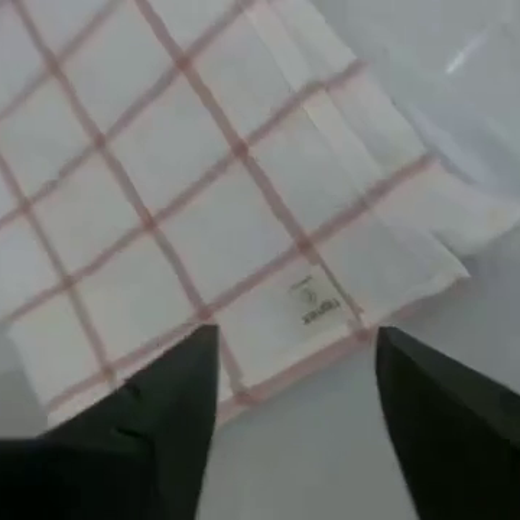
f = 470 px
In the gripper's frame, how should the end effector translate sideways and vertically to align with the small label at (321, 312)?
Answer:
Go 0.9 inches to the right and 2.2 inches down.
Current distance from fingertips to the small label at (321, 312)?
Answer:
That's about 5.5 inches.
